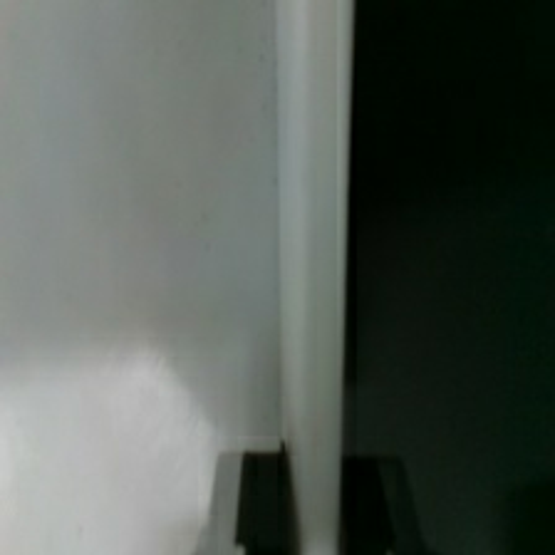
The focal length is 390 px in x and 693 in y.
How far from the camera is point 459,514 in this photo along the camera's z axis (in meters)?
0.115

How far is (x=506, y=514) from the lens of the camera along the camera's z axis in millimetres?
118
